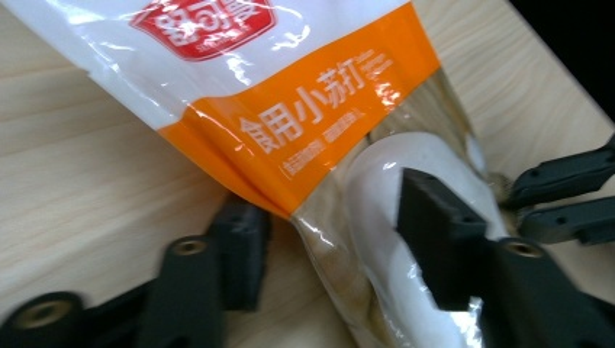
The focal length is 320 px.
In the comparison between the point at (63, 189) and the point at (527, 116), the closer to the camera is the point at (63, 189).
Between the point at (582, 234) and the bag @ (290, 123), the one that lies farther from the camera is the point at (582, 234).
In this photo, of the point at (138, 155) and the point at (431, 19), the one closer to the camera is the point at (138, 155).
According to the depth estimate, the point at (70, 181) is 9 cm from the camera.
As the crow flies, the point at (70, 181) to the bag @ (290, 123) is 7 cm.
